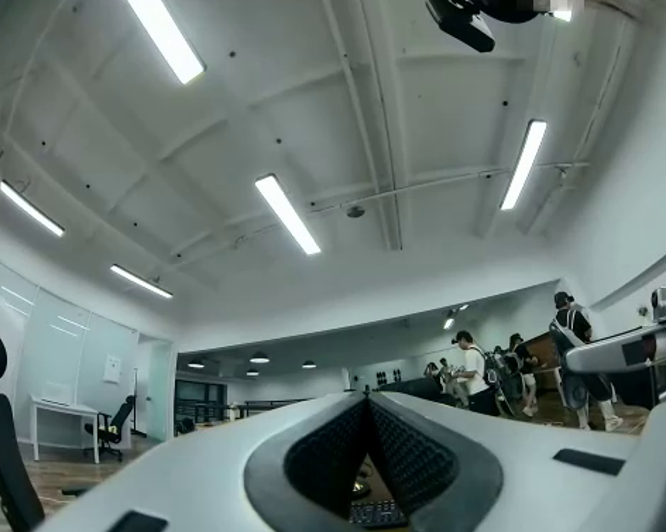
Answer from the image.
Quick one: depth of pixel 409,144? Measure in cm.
around 239.9 centimetres
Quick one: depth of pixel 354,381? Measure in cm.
around 539.2 centimetres
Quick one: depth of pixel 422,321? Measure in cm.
around 555.5 centimetres
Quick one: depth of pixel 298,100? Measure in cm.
around 207.2 centimetres
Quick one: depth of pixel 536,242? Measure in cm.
around 301.5 centimetres
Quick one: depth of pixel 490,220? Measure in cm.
around 305.8 centimetres
